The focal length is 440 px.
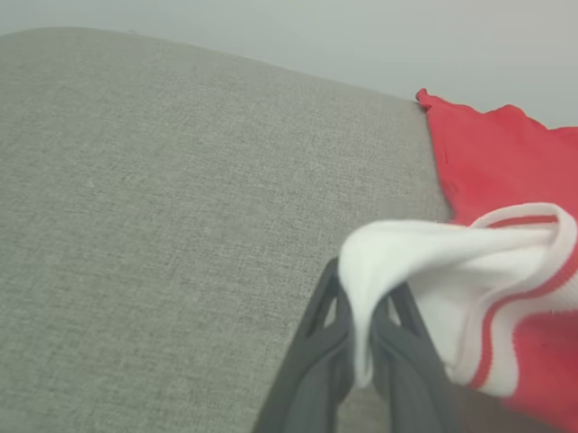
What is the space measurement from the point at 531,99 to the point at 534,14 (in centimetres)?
10.8

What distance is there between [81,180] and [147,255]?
71 mm

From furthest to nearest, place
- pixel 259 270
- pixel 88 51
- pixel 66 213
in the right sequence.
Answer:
pixel 88 51 > pixel 66 213 > pixel 259 270

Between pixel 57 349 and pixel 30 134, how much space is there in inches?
6.38

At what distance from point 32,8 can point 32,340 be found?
0.65m

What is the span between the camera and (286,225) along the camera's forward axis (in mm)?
240

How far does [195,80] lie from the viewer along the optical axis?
1.257ft

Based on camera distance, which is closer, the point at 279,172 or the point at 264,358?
the point at 264,358

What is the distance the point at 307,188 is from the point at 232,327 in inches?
4.23

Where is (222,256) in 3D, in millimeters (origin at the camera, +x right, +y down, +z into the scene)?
(-31, 19, 218)

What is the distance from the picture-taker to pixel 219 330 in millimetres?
186

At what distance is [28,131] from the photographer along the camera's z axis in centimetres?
29.4

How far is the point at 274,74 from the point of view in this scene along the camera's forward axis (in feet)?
1.41

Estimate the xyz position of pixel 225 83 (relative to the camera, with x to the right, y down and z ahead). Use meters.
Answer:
(-0.051, -0.112, 0.389)

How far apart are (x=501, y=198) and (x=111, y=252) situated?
21.6 cm

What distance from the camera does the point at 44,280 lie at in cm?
20.2

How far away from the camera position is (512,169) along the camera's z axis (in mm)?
289

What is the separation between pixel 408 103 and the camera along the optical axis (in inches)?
16.16

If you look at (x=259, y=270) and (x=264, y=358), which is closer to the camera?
(x=264, y=358)

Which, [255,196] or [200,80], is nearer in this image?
[255,196]

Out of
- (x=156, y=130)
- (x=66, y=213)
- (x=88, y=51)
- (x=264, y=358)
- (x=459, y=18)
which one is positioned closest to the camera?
(x=264, y=358)

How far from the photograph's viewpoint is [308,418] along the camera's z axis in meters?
0.06

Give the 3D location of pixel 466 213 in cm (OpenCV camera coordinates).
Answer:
(10.5, -0.3, 24.9)
